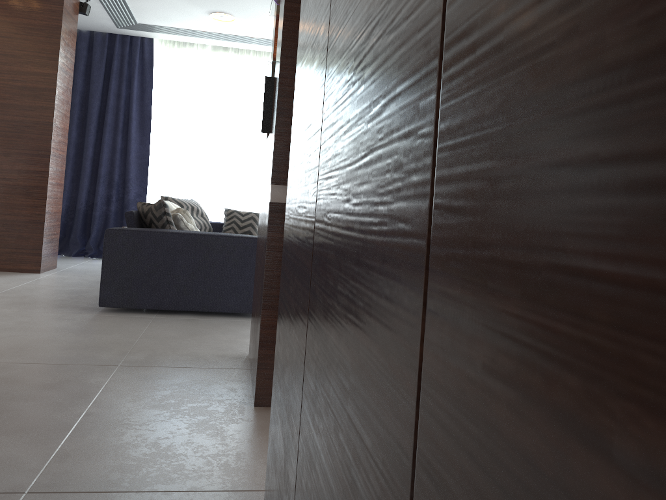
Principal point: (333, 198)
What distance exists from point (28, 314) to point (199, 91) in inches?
161

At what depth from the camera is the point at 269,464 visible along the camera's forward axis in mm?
1245

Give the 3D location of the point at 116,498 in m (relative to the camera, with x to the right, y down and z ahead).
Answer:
(-0.49, 0.67, 1.29)

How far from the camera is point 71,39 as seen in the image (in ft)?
17.1

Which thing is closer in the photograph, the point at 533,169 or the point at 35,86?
the point at 533,169

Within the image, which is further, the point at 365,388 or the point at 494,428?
the point at 365,388

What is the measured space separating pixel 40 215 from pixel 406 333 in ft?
16.9

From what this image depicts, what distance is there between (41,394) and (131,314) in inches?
58.0

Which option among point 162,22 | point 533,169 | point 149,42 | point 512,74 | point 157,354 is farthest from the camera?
point 149,42

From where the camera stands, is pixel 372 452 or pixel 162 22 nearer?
pixel 372 452

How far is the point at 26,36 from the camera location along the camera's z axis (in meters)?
4.88

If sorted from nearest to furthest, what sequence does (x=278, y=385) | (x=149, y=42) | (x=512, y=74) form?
1. (x=512, y=74)
2. (x=278, y=385)
3. (x=149, y=42)

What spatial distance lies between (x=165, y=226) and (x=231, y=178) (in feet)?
10.7

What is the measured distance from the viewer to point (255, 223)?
6.11m

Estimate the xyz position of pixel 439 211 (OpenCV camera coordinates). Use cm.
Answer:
(6, 1, 33)

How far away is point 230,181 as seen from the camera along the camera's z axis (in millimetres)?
6858

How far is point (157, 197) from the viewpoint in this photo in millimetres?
6701

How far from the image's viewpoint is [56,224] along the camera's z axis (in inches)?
206

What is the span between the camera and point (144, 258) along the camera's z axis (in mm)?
3437

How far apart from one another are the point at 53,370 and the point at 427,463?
7.38 ft

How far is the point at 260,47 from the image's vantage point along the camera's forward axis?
6684 millimetres

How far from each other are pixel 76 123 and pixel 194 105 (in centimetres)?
131

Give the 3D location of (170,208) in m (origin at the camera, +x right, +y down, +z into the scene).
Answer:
(-1.34, 0.08, 4.74)
